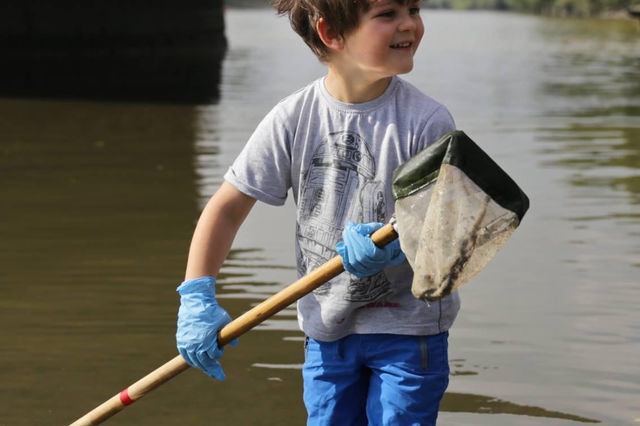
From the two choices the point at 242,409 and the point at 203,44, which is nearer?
the point at 242,409

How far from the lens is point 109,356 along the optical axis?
15.6 ft

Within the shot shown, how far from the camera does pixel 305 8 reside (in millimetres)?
2740

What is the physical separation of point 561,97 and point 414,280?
54.3ft

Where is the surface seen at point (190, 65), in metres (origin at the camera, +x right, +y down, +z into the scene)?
(-2.59, -2.94, 27.43)

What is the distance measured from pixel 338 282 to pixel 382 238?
0.18 metres

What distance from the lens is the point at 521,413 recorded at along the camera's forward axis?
4130 mm

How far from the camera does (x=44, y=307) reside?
5.50 metres

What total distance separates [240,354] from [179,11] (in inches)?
1209

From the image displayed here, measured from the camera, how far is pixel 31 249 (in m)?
6.82

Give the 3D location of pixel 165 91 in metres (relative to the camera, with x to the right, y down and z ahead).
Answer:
(-2.16, -1.69, 19.14)

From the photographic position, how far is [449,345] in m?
5.09

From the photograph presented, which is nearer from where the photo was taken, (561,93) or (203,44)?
(561,93)

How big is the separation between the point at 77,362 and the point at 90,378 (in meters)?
0.22

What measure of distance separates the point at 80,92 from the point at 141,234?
37.5 ft

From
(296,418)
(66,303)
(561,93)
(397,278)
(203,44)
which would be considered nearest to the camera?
(397,278)

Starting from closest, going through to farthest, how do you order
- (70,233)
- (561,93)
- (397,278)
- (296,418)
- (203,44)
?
(397,278), (296,418), (70,233), (561,93), (203,44)

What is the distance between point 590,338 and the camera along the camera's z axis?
5.05 meters

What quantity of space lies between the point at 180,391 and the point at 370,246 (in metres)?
1.92

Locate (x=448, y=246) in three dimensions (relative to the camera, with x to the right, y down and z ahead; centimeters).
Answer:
(24, 6, 256)

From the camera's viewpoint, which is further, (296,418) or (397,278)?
(296,418)

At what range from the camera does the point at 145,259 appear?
6585 mm

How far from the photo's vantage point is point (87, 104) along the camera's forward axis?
16.3 m
